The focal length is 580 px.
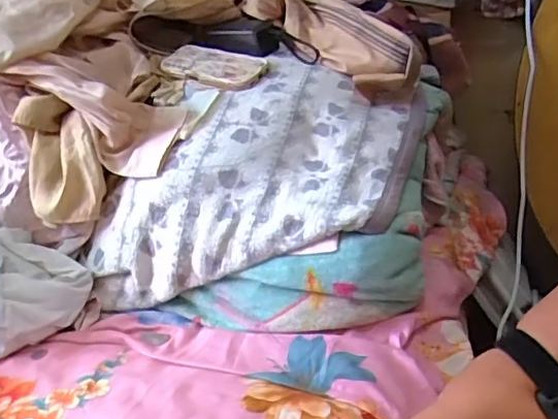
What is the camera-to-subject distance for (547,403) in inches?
14.78

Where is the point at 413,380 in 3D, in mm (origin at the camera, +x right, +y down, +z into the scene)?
(154, 195, 668)

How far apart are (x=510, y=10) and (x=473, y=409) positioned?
39.89 inches

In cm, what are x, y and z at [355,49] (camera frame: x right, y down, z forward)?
(11.6, -24.3, 87.3)

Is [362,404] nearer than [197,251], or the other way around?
[362,404]

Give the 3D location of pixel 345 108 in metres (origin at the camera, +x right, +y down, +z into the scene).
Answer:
(0.096, -0.145, 0.834)

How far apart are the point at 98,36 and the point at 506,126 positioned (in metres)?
0.862

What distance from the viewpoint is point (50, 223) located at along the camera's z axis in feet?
2.667

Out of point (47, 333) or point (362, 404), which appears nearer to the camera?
point (362, 404)

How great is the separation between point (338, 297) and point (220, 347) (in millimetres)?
151

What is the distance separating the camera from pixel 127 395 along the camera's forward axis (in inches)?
24.88

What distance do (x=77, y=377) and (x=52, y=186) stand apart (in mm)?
273

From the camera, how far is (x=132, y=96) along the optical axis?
0.905 meters

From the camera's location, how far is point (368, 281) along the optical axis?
0.673 m

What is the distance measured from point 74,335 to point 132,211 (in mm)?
172

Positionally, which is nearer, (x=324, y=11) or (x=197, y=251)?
(x=197, y=251)

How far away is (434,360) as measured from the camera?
0.720 meters

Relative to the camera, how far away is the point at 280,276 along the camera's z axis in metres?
0.700

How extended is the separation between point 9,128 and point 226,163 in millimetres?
331

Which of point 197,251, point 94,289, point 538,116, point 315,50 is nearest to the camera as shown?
point 197,251

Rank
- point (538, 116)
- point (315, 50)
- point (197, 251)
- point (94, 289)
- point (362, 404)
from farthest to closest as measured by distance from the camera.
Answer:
point (538, 116)
point (315, 50)
point (94, 289)
point (197, 251)
point (362, 404)

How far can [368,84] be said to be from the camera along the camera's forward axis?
839 mm

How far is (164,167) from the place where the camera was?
776 mm
